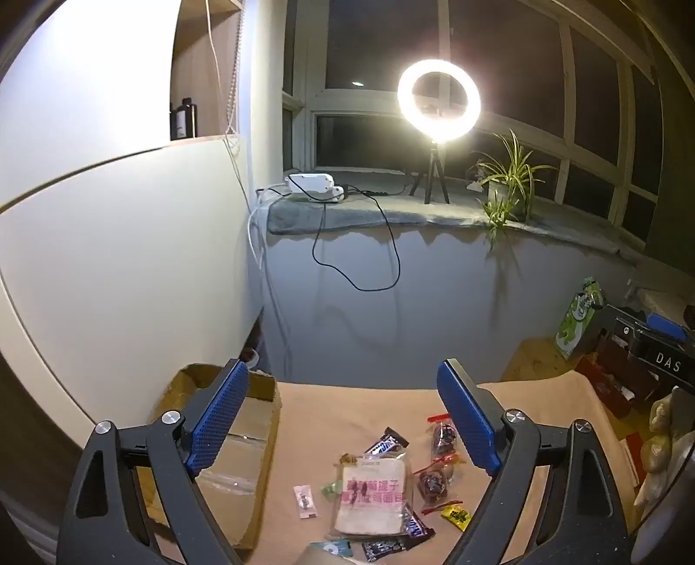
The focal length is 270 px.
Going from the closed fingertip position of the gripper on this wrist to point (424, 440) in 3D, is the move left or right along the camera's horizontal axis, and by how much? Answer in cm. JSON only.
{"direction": "right", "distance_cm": 11.8}

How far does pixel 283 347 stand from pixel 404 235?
22.18 inches

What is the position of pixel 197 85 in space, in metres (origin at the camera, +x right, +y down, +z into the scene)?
(-0.371, -0.510, 0.451)

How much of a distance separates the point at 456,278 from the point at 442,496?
0.60 m

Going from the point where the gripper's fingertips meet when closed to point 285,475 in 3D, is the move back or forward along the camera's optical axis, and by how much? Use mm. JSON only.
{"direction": "forward", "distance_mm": 151}

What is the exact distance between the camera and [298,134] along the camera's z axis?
3.787ft

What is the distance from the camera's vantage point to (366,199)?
28.70 inches

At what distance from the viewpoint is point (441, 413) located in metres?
0.37

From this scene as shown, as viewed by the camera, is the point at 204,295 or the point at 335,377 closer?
the point at 204,295

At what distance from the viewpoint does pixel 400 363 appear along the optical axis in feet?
2.99

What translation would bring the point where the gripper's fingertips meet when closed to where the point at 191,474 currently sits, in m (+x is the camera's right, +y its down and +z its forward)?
(-0.044, 0.019, -0.078)

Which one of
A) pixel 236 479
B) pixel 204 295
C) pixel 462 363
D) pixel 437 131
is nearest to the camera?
pixel 236 479

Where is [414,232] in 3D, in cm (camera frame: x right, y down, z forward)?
(18.3, -14.2, 67.1)

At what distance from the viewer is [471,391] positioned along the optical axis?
3.36 inches

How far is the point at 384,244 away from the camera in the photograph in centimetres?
69.5

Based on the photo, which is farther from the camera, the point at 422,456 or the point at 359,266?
the point at 359,266

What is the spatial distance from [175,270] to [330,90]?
1207 mm

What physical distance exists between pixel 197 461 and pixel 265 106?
2.706 feet

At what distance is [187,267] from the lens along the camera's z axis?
0.40 meters

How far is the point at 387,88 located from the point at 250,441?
1503 mm

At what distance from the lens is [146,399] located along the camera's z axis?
0.920 feet

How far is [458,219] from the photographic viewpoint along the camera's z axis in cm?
64.1

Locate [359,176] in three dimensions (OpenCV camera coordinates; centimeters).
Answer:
(6.6, -49.4, 112.0)

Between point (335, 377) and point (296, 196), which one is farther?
point (335, 377)

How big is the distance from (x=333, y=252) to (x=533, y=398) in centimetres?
59.4

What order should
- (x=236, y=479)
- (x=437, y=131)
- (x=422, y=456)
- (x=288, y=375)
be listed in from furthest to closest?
(x=288, y=375) → (x=437, y=131) → (x=422, y=456) → (x=236, y=479)

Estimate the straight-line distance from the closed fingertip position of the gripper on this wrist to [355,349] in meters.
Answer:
0.78
